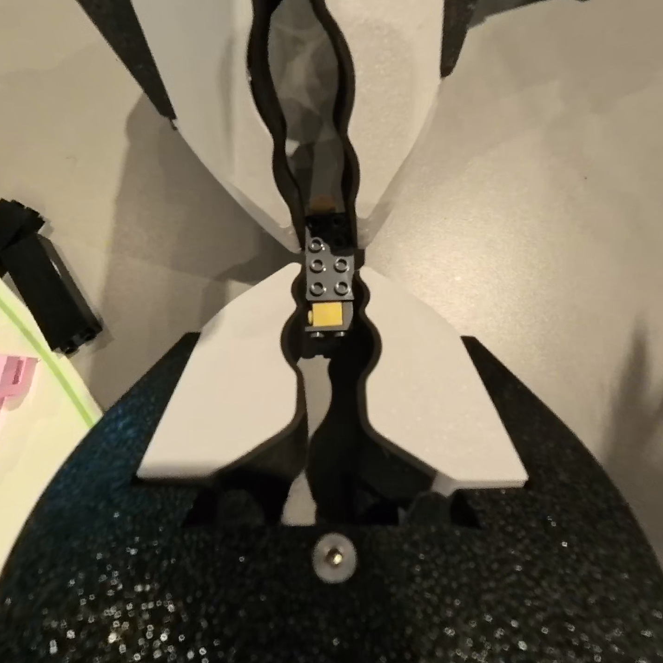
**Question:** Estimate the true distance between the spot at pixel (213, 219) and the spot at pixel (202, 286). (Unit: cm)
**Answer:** 2.9 centimetres

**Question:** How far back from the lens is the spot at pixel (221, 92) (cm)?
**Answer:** 8.7 centimetres

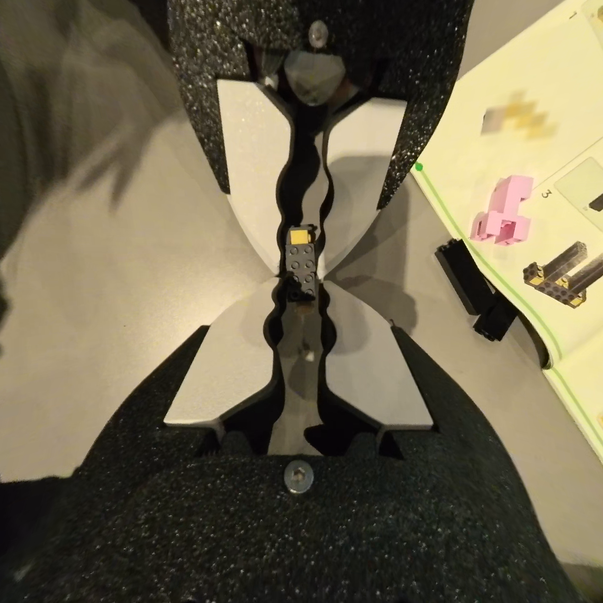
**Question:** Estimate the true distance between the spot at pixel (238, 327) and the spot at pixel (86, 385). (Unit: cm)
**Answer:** 13.7 centimetres

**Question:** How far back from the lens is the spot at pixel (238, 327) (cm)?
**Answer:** 9.3 centimetres

